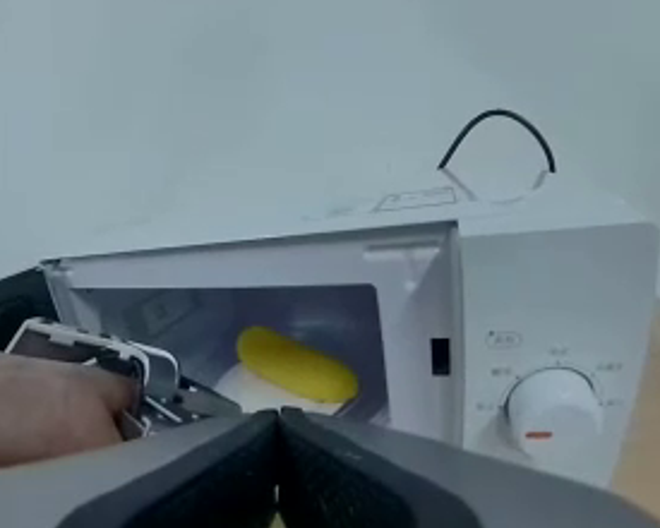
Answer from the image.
is pixel (x=306, y=66) behind the corn seen at (x=298, y=366) depth-wise
Yes.
From this vantage point, how far off is pixel (x=238, y=27)? No need to be exact.
26 inches.
Let me know the depth of pixel (x=565, y=82). No need to be exact.
21 inches.
Say how much deeper pixel (x=56, y=25) sits than pixel (x=471, y=423). No need to be exact.
24 inches.
Give me the depth of pixel (x=445, y=3). No need to be exact.
21 inches.
Depth of pixel (x=68, y=392) from the viewer? No need to be exact.
6 inches.
